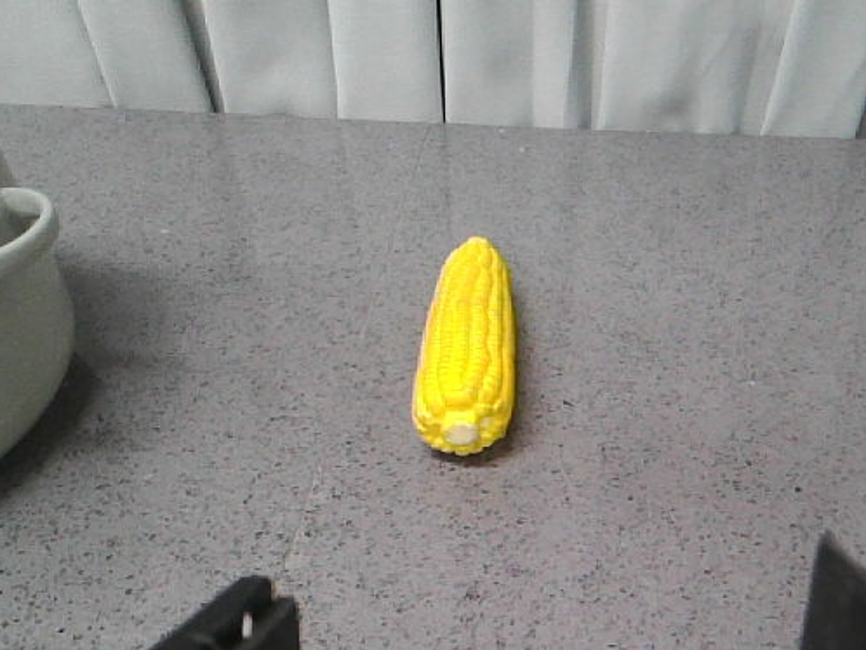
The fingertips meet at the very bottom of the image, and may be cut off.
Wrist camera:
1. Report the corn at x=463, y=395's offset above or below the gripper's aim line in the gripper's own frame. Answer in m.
Down 0.070 meters
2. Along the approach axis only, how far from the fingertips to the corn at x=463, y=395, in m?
About 0.279 meters
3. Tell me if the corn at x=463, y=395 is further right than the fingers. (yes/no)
No
